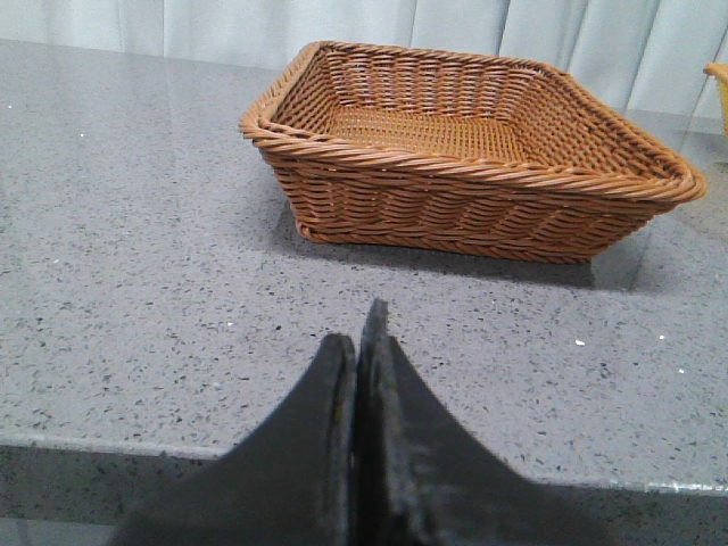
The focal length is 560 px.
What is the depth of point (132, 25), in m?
0.716
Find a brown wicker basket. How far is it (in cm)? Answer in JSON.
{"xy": [466, 172], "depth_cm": 26.2}
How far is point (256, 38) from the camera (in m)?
0.726
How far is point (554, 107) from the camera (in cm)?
48.1
